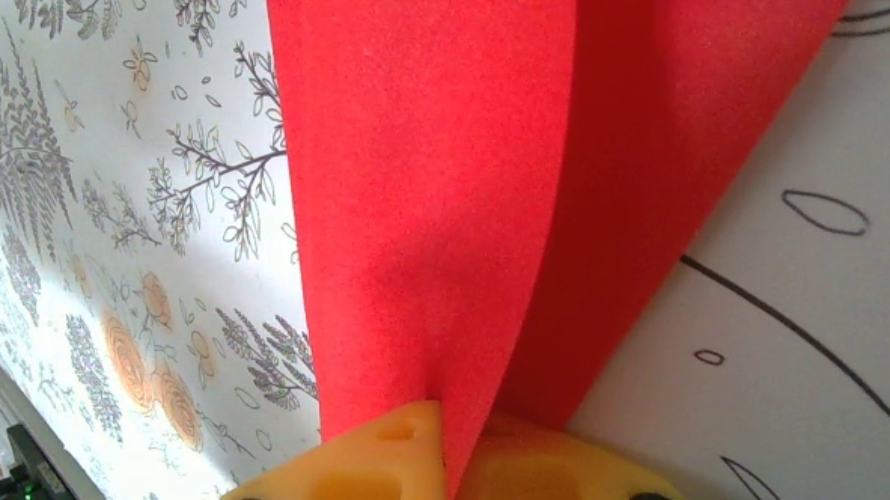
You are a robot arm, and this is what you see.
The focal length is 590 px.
Quick one: lateral offset from the jaws to the sheet at [128, 280] in cm? Format: JSON Count right as positive. -> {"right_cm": -10.0}
Find the left/right offset of the red paper at [511, 45] relative to the tips of the gripper. Give it in cm. Format: JSON Use signs: + is right. -> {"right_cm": 0.7}
How far does the hand need to go straight ahead to be even with the sheet at [128, 280] in cm? Format: JSON -> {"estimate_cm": 9.1}
Based on the wrist camera, what up or down move of the end effector aligns it with the red paper at [511, 45] in cm? Format: JSON Count down as positive. -> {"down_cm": -6.0}
